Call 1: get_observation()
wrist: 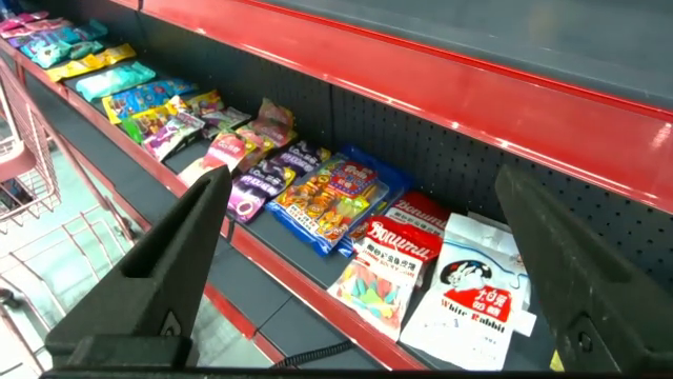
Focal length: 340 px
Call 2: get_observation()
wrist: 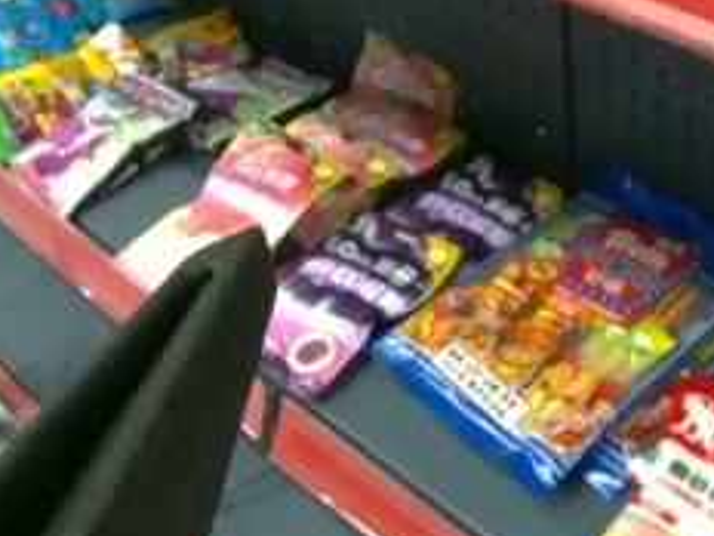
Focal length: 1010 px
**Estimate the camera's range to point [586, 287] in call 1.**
3.1 in.

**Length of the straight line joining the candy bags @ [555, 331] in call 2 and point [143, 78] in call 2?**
18.8 in.

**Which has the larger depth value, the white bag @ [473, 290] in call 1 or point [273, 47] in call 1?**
The white bag @ [473, 290] in call 1.

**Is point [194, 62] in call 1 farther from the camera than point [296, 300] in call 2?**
Yes.

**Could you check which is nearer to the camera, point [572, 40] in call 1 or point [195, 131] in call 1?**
Point [572, 40] in call 1.

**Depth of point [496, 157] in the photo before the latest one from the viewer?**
22.2 in.

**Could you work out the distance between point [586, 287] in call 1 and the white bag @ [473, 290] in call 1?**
17.9 in.

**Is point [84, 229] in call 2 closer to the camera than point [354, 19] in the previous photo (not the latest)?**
No.

